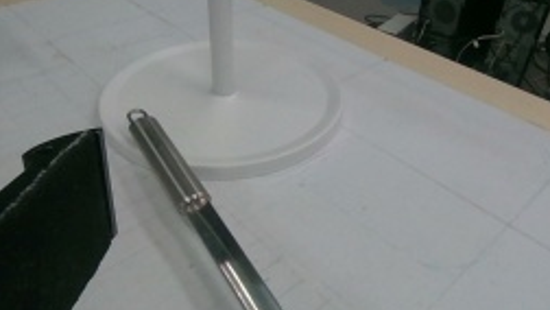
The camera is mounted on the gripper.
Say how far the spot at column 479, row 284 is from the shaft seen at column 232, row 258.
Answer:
141 millimetres
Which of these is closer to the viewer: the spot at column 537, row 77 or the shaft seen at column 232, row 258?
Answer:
the shaft seen at column 232, row 258
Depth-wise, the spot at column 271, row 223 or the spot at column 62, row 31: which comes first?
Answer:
the spot at column 271, row 223
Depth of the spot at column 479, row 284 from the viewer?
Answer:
273 millimetres
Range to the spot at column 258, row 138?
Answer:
363 millimetres
